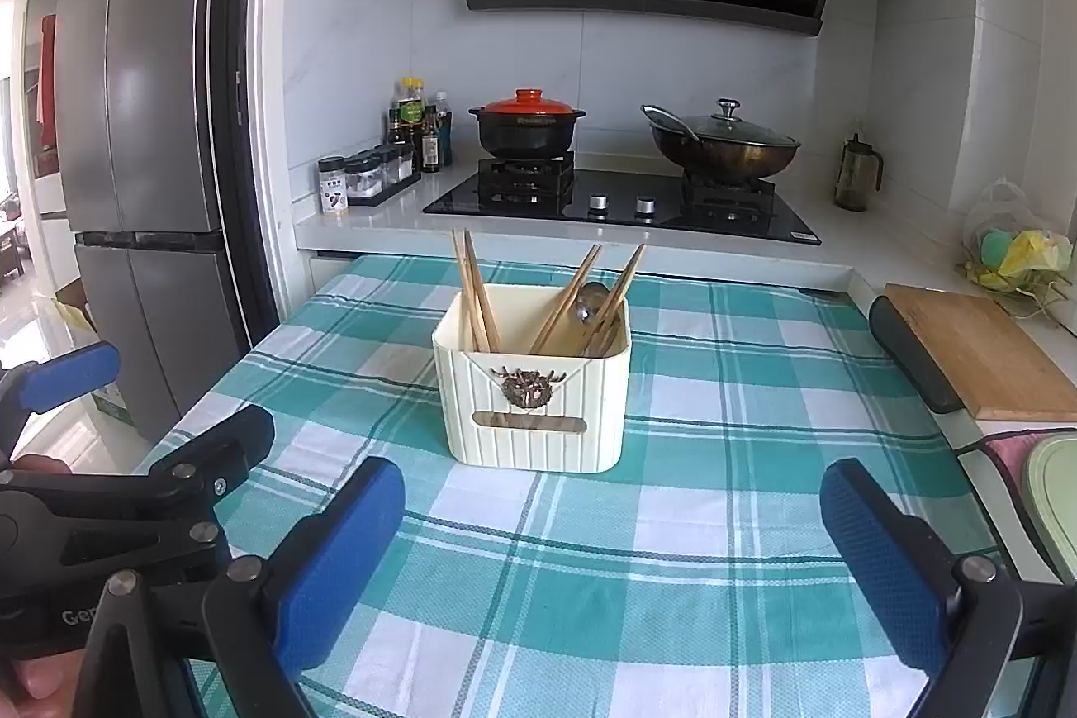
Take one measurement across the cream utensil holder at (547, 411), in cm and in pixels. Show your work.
Actual size ≈ 15.6 cm
Edges: (437, 374), (627, 382)
Size in the image = √((627 − 437)² + (382 − 374)²) = 190 px
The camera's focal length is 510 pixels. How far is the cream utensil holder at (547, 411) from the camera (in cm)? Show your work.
Distance = focal length × actual size ÷ size in the image = 510 × 15.6 ÷ 190 = 41.9 cm
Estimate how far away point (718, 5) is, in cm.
103.9
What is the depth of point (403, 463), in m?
0.430
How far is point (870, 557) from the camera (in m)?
0.088
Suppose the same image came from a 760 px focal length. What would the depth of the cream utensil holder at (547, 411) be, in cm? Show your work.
Distance = focal length × actual size ÷ size in the image = 760 × 15.6 ÷ 190 = 62.4 cm
